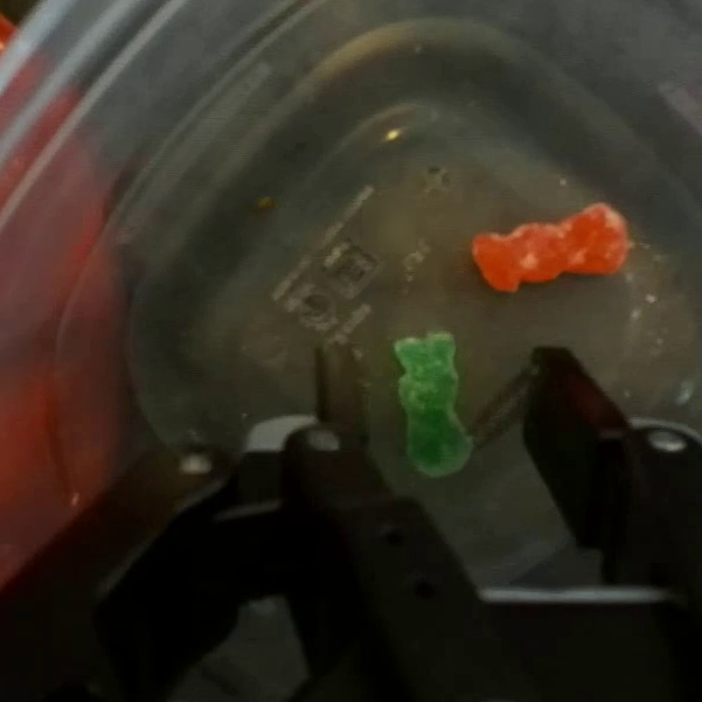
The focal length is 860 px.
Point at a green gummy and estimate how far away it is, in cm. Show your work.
Pixel: (431, 405)
Opposite edges: (419, 337), (445, 476)
Apparent size = √((445 - 419)² + (476 - 337)²) = 141 px
Actual size ≈ 3.1 cm
Distance = focal length · actual size / apparent size = 860 · 3.1 / 141 = 18.9 cm
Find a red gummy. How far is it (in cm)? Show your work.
Pixel: (553, 245)
Opposite edges: (480, 272), (628, 232)
Apparent size = √((628 - 480)² + (272 - 232)²) = 153 px
Actual size ≈ 3.0 cm
Distance = focal length · actual size / apparent size = 860 · 3.0 / 153 = 16.9 cm
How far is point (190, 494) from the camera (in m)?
0.112
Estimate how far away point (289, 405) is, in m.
0.180
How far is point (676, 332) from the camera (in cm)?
17.8
